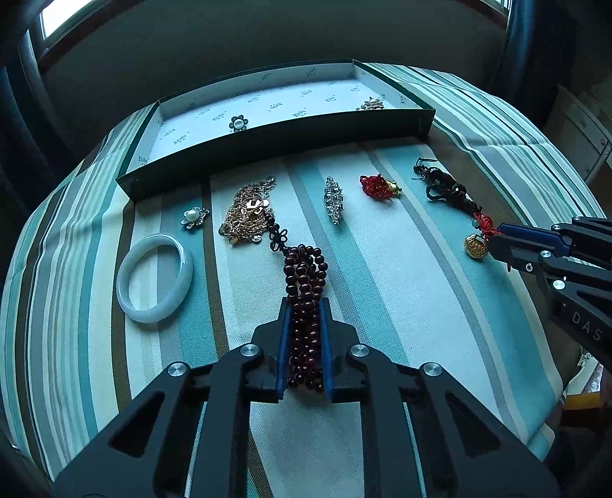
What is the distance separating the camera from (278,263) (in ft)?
0.485

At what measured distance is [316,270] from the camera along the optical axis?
0.458 feet

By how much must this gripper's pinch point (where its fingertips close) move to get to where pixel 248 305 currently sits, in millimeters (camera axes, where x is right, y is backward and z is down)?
(-33, -3, -1)

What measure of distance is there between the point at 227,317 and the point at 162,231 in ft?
0.317

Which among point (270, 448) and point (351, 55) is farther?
point (351, 55)

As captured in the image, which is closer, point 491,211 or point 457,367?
point 457,367

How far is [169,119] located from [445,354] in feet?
1.420

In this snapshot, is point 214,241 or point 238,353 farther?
point 214,241

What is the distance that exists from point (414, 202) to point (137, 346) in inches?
9.05

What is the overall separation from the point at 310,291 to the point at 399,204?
0.336 feet

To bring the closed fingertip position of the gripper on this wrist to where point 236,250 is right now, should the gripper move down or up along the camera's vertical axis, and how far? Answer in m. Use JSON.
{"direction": "up", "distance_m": 0.033}

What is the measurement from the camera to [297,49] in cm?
55.4

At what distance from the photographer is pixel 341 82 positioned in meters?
0.310

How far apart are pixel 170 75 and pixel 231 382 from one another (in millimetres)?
824

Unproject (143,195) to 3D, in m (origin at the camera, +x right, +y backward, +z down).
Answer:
(-0.156, -0.183, -0.050)

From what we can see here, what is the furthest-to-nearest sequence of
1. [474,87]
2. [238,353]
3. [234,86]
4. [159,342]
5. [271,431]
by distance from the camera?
[474,87]
[234,86]
[159,342]
[271,431]
[238,353]

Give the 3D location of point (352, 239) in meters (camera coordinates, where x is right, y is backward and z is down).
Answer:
(0.031, -0.155, -0.005)

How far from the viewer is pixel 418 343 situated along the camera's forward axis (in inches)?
4.56

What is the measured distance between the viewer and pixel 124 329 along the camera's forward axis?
12.4 cm

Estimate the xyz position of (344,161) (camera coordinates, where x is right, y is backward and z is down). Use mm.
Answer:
(35, -196, -76)

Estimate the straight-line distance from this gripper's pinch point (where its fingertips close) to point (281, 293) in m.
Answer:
0.017

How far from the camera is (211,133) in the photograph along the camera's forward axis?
0.239m

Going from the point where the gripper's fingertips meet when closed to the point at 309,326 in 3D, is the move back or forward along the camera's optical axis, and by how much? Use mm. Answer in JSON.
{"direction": "back", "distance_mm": 19}

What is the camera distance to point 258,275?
0.144 meters

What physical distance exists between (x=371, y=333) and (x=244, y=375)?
3.14 inches

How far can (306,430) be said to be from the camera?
9.5cm

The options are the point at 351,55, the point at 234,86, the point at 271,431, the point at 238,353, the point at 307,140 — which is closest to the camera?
the point at 238,353
